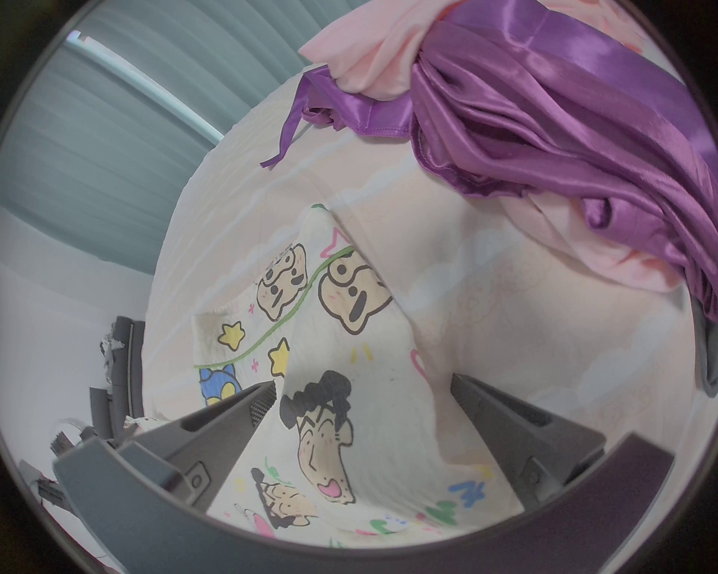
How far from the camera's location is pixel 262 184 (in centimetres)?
17.8

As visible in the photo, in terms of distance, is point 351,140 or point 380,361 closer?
point 380,361

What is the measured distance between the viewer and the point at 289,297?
0.112 m

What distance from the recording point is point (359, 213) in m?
0.108

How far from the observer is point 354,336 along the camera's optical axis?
81 millimetres

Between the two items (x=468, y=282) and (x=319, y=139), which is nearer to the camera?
(x=468, y=282)

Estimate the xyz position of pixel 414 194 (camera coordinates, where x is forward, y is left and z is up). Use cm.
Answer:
(9.6, -3.0, 5.0)

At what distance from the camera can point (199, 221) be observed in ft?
0.877

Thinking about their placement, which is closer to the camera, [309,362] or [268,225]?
[309,362]

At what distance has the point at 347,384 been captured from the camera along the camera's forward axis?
0.076 m

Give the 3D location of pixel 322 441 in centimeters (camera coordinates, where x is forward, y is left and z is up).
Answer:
(7.2, 1.6, -6.9)

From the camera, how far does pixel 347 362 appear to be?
0.261 feet

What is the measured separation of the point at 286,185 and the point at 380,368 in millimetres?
165

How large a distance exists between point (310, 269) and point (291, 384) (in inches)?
2.52

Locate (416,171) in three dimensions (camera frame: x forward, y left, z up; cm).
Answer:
(9.9, -3.3, 6.7)

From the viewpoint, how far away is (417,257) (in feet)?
0.284

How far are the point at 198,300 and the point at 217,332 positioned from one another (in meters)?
0.108

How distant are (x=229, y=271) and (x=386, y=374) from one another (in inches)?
6.61

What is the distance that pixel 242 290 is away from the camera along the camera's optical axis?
141mm

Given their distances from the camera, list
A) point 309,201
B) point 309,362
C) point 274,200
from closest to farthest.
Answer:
point 309,362, point 309,201, point 274,200

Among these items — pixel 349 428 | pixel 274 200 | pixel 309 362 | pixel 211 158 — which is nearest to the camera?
pixel 349 428

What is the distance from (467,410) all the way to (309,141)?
0.236 m

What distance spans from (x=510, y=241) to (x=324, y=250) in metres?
0.088
